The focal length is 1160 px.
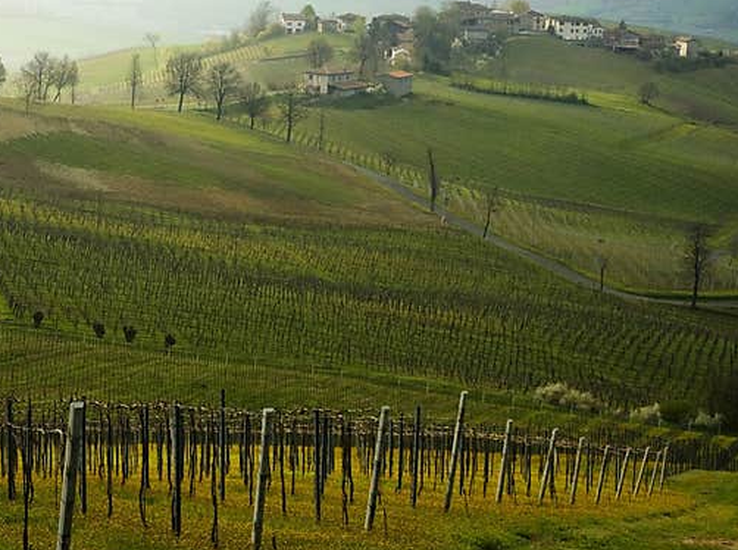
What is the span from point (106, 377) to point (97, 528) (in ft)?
122

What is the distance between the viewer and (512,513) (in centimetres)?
2439

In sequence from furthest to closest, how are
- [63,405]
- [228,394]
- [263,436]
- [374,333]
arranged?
[374,333]
[228,394]
[63,405]
[263,436]

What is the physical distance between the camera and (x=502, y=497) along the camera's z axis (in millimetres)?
28989

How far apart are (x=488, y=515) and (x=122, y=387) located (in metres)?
32.4

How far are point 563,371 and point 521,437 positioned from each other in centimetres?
2121

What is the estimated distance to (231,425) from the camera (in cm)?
3794

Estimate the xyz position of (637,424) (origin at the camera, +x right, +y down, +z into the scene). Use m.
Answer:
(14.16, 7.91, 61.88)

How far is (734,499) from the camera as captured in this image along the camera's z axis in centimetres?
3870

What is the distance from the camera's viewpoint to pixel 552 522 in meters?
23.2

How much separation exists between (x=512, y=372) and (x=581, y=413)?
7.46 metres

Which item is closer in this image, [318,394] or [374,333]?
[318,394]

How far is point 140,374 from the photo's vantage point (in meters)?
55.8

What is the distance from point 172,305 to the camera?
72360 mm

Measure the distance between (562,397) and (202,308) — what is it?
23409 mm

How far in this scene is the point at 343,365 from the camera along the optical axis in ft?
210

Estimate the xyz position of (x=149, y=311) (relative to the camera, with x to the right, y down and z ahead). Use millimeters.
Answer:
(-13387, 2195, 69977)

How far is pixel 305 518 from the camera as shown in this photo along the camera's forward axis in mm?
21596

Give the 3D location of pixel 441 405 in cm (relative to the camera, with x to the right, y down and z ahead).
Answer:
(363, 652, 5808)

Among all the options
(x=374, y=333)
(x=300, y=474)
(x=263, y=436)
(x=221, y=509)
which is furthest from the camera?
(x=374, y=333)

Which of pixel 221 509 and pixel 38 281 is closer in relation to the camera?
pixel 221 509

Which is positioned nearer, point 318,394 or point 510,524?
point 510,524

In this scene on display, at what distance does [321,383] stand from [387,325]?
16521 millimetres
